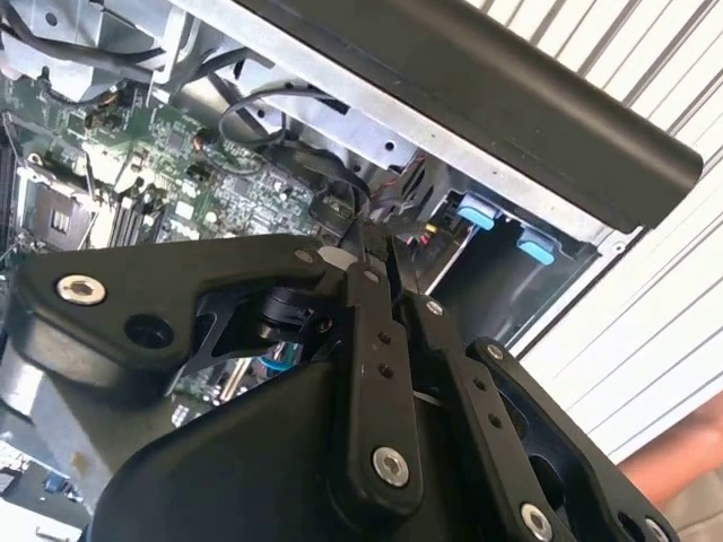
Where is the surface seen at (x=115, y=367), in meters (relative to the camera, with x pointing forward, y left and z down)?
(0.064, 0.035, 0.014)

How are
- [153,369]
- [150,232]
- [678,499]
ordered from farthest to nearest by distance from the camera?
[678,499]
[150,232]
[153,369]

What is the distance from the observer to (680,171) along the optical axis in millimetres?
168

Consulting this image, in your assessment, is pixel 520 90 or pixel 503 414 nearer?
pixel 503 414

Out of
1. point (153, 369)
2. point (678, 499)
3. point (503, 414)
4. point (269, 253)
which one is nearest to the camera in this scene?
point (153, 369)

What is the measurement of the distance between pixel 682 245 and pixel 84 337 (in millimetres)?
415

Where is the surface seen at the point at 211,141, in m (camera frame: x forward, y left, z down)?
(0.328, 0.110, -0.095)

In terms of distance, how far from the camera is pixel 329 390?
83 mm

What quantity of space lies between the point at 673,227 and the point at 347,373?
0.367 meters

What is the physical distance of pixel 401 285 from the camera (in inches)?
5.26

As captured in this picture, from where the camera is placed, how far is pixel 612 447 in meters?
0.468

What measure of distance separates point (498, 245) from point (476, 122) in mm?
141

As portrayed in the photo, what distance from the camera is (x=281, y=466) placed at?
0.065 meters

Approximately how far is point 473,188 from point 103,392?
0.166 metres

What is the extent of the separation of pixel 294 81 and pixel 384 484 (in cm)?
21.7

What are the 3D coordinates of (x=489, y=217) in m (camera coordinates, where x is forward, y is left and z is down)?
(0.192, -0.055, -0.023)

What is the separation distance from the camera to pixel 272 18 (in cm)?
15.6

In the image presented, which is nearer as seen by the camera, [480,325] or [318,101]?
[318,101]

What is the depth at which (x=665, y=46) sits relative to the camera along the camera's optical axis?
290mm

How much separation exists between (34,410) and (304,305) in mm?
60

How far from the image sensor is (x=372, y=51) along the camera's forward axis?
15.7cm

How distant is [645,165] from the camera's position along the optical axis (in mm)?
167

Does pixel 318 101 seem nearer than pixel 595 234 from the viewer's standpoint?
No
